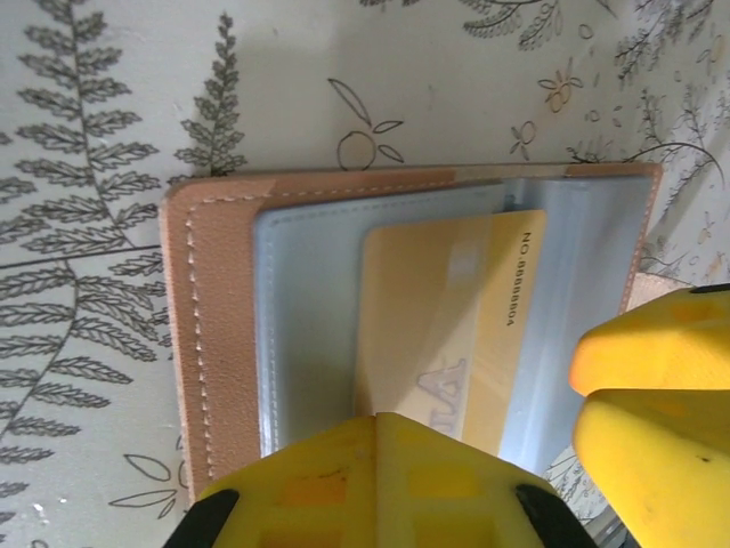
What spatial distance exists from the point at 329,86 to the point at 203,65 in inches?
0.84

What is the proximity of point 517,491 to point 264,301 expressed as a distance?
0.049 meters

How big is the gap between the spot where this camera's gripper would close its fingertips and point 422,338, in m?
0.023

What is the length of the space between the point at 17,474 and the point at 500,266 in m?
0.101

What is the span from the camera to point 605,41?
0.391 ft

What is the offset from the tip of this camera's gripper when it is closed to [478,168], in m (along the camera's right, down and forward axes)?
(0.023, -0.059, 0.008)

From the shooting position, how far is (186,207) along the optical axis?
0.066 metres

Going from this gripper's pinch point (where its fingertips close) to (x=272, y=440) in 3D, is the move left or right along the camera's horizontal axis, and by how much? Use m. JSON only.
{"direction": "left", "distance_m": 0.020}

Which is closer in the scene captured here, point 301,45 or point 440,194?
point 301,45

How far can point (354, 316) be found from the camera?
0.087 meters

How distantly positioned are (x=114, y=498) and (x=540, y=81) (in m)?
0.126

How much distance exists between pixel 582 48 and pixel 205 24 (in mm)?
97

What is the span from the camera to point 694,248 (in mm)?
212

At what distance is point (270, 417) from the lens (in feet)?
0.275

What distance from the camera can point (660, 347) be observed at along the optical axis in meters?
0.102

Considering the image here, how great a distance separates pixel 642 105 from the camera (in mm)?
142

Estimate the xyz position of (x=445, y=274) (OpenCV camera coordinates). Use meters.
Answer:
(0.017, 0.000, 0.098)

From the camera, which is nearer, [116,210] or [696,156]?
[116,210]

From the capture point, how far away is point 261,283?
7.5 cm

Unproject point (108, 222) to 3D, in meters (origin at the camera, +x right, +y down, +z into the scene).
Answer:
(-0.037, -0.008, 0.063)

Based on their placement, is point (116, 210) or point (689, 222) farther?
point (689, 222)

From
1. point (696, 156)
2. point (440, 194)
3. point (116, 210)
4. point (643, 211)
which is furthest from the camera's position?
point (696, 156)

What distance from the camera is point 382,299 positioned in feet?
0.294

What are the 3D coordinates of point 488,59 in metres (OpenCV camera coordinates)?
(0.026, -0.047, 0.096)

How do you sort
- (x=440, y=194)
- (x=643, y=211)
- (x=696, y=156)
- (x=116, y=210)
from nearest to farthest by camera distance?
(x=116, y=210)
(x=440, y=194)
(x=643, y=211)
(x=696, y=156)

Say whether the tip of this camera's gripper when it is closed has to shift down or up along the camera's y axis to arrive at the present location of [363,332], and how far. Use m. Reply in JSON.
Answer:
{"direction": "up", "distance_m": 0.023}

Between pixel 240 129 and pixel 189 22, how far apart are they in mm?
16
